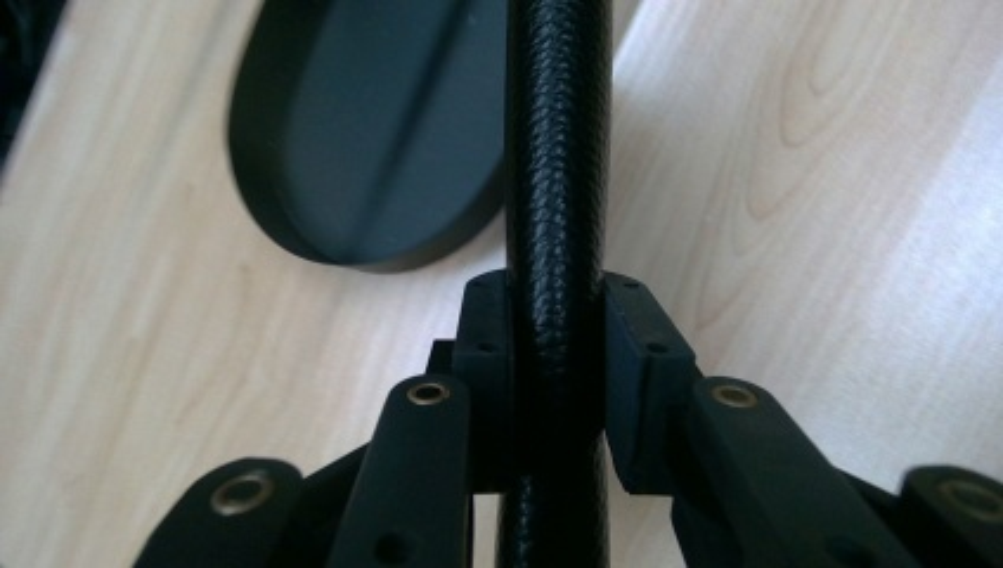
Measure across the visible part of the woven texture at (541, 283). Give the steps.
Actual size: about 1.7 cm
Edge pixels: (509, 283), (599, 284)
Size in pixels = sqrt((599 - 509)^2 + (284 - 283)^2) = 90 px
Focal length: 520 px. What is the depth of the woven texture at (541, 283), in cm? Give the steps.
Distance from the camera = focal length * actual size / size in pixels = 520 * 1.7 / 90 = 9.8 cm
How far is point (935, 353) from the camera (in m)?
0.172
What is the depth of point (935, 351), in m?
0.172
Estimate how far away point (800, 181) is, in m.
0.190
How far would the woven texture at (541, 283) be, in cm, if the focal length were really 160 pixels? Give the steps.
Distance from the camera = focal length * actual size / size in pixels = 160 * 1.7 / 90 = 3.0 cm
